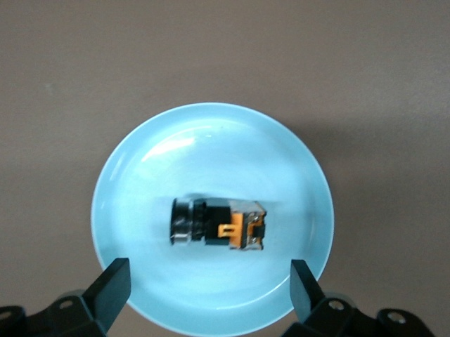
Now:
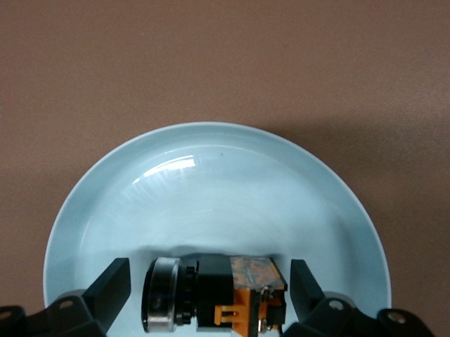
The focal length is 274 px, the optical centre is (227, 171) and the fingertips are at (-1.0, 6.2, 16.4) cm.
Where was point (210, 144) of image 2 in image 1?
[213, 119]
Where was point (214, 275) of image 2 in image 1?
[217, 206]
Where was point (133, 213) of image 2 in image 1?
[156, 170]
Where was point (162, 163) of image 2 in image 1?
[176, 133]
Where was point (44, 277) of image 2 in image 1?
[93, 215]
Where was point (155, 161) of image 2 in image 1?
[171, 131]
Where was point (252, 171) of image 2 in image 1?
[243, 140]
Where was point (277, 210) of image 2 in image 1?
[261, 167]
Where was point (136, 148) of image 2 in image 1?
[159, 121]
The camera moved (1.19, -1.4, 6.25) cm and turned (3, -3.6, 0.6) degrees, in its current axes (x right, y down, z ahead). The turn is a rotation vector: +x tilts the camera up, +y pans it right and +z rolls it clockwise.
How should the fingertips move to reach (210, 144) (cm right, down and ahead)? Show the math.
In image 1: (213, 119)
Lens distortion: small
With the camera's turn undone = (213, 119) rotated by (-3, 3.6, -0.6) degrees = (230, 134)
Shift in x = 230 - 210 = 20 px
Pixels from centre = 230 - 227 = 3 px
Depth = (focal length * move right - pixels from centre * move ahead) / shift = (274 * 1.19 - 3 * 6.25) / 20 = (326.06 - 18.75) / 20 = 307.31 / 20 = 15.4 cm
Right of the camera = (x - centre x) * depth / focal length = (210 - 227) * 15.4 / 274 = -1.0 cm
Down from the camera = (y - centre y) * depth / focal length = (144 - 171) * 15.4 / 274 = -1.5 cm
Offset = (right, down, depth) - fingertips = (-1.0, -1.5, 15.4) - (-1.0, 6.2, 16.4) = (0.0, -7.7, -1.0) cm
Between the fingers? no
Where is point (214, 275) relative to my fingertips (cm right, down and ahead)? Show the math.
In image 1: (217, 206)
Lens distortion: small
With the camera's turn undone = (217, 206) rotated by (-3, 3.6, -0.6) degrees = (235, 221)
Shift in y = 221 - 275 = -54 px
Pixels from centre = 221 - 171 = 50 px
Depth = (focal length * move down - pixels from centre * move ahead) / shift = (274 * (-1.4) - 50 * 6.25) / (-54) = (-383.6 - 312.5) / (-54) = -696.1 / (-54) = 12.9 cm
Right of the camera = (x - centre x) * depth / focal length = (214 - 227) * 12.9 / 274 = -0.6 cm
Down from the camera = (y - centre y) * depth / focal length = (275 - 171) * 12.9 / 274 = 4.9 cm
Offset = (right, down, depth) - fingertips = (-0.6, 4.9, 12.9) - (-1.0, 6.2, 16.4) = (0.4, -1.3, -3.5) cm
Between the fingers? maybe
